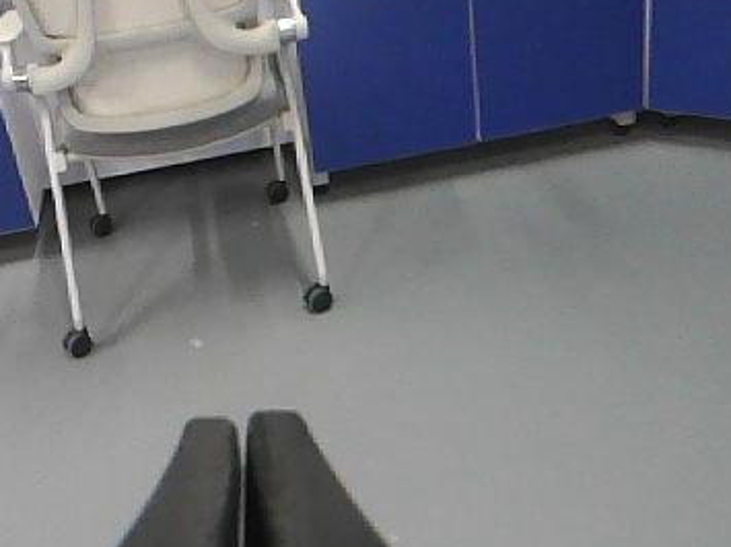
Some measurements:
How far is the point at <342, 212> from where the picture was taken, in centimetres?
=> I'd estimate 230 centimetres.
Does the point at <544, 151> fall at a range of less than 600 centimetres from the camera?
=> yes
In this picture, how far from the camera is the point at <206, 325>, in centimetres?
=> Looks like 196 centimetres.
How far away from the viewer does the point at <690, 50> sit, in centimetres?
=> The depth is 230 centimetres.
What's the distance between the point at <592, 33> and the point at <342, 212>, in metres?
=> Approximately 0.67 metres.
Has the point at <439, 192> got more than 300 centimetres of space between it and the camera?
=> no
